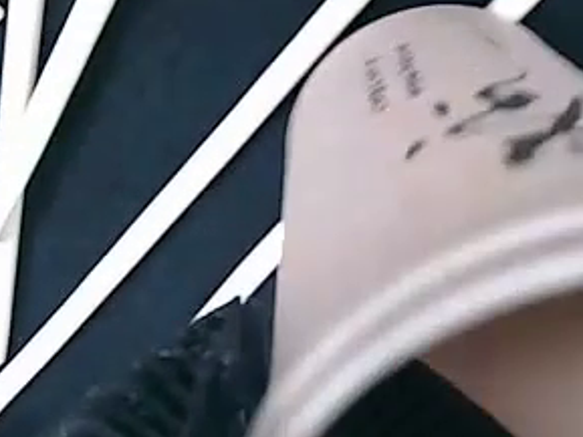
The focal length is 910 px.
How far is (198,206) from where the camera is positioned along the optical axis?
0.183 meters

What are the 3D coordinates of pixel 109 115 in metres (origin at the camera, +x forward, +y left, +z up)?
(0.175, 0.035, 0.020)

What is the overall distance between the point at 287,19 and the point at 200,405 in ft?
0.267

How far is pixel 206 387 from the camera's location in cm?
11.4

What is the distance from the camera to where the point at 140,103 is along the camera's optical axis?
17.4 cm

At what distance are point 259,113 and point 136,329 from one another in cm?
5.7

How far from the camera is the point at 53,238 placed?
187mm

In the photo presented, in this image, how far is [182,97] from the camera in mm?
173

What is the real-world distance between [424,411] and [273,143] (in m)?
0.079

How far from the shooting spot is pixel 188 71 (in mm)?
171

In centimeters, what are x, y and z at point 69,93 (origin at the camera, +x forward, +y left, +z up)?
(16.9, 4.1, 2.3)

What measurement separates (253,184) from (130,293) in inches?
1.45

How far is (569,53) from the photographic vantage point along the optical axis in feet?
0.553

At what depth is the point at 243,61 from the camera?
0.170 m
